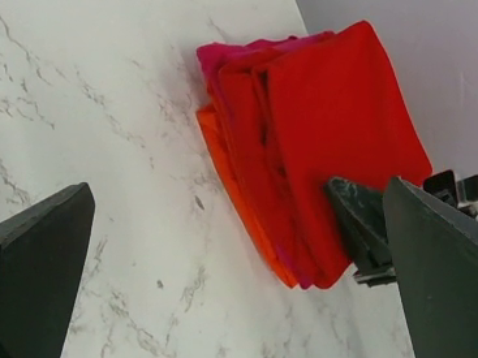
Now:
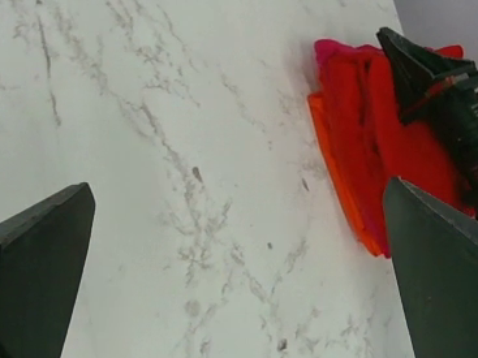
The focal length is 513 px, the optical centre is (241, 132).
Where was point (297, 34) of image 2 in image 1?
[177, 25]
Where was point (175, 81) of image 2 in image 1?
[17, 99]
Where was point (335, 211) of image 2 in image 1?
[237, 227]
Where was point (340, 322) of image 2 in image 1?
[253, 355]
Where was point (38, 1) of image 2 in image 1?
out of view
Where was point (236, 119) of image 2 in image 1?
[105, 136]
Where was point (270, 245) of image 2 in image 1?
[160, 283]
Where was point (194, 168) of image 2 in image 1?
hidden
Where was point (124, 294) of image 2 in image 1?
out of view
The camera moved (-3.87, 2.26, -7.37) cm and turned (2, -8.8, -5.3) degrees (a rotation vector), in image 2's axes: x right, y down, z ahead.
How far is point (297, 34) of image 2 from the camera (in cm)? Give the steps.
Match in image 1: (177, 25)
Lens distortion: small
With the camera's turn undone = (177, 25) rotated by (-2, 8.8, 5.3) degrees = (265, 42)
Shift in x = 265 − 297 = -32 px
Pixels from centre = 265 − 241 = 24 px
Depth = (focal length × move right − pixels from centre × move ahead) / shift = (513 × (-3.87) − 24 × (-7.37)) / (-32) = (-1985.31 − (-176.88)) / (-32) = -1808.43 / (-32) = 56.5 cm
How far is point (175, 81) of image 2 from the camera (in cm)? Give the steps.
Match in image 1: (17, 99)
Lens distortion: small
With the camera's turn undone = (17, 99) rotated by (-2, 8.8, 5.3) degrees = (109, 102)
Shift in x = 109 − 175 = -66 px
Pixels from centre = 109 − 241 = -132 px
Depth = (focal length × move right − pixels from centre × move ahead) / shift = (513 × (-3.87) − (-132) × (-7.37)) / (-66) = (-1985.31 − 972.84) / (-66) = -2958.15 / (-66) = 44.8 cm
